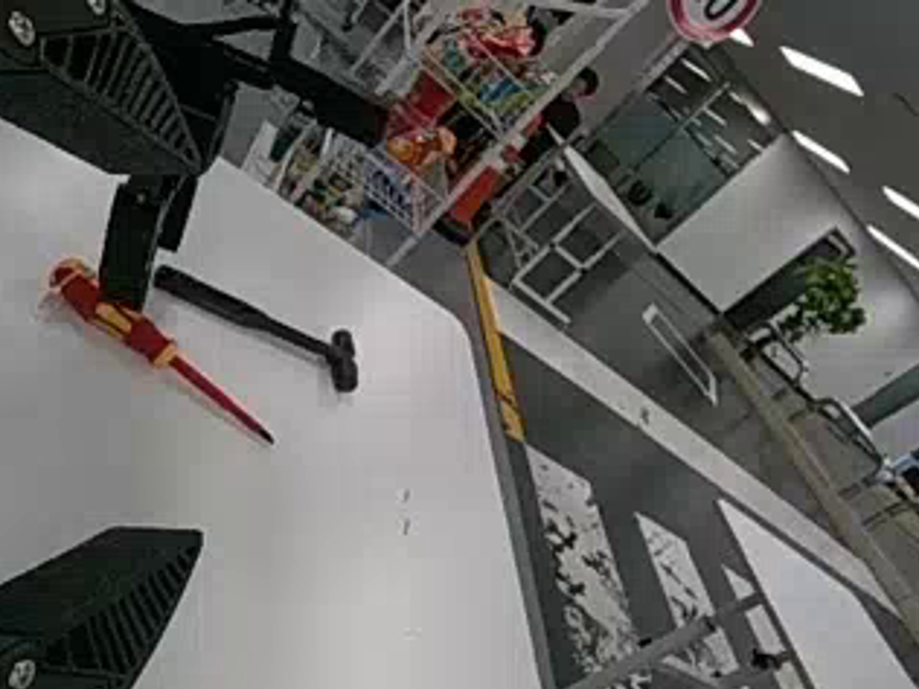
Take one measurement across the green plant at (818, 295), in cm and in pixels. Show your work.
True span ≈ 78.5 cm
Edge pixels: (814, 263), (824, 332)
Apparent span = √((824 - 814)² + (332 - 263)²) = 70 px
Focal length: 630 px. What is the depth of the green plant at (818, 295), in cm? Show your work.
Depth = focal length · true span / apparent span = 630 · 78.5 / 70 = 706.5 cm
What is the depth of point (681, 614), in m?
2.48
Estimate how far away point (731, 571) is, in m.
3.15
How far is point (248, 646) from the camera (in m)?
0.38
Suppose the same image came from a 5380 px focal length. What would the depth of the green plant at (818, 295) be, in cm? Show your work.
Depth = focal length · true span / apparent span = 5380 · 78.5 / 70 = 6033.3 cm
